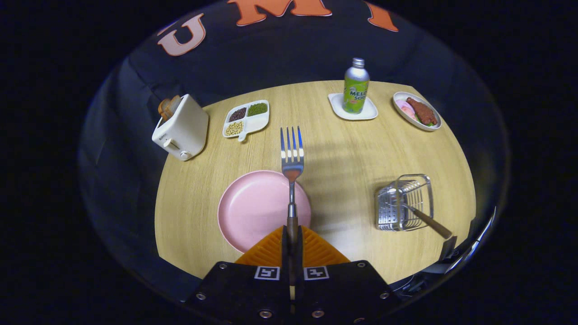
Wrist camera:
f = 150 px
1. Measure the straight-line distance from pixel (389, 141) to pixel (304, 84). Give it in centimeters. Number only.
39.8
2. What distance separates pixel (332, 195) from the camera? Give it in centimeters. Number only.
28.7
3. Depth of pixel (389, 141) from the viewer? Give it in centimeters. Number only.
31.4
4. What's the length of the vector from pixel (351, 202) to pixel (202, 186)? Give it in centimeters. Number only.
37.7
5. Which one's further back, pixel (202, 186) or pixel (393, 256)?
pixel (202, 186)
